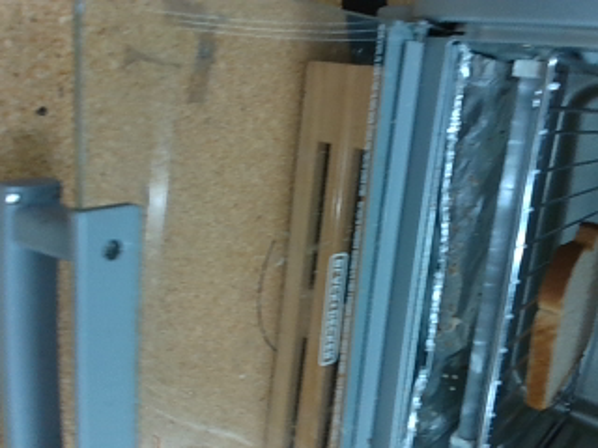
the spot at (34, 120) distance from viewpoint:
21.4cm
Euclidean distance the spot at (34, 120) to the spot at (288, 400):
22.9cm
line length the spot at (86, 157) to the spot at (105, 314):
8.1cm
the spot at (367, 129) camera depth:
27.5cm
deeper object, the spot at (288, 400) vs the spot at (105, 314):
The spot at (288, 400)
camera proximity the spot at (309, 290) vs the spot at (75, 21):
The spot at (75, 21)
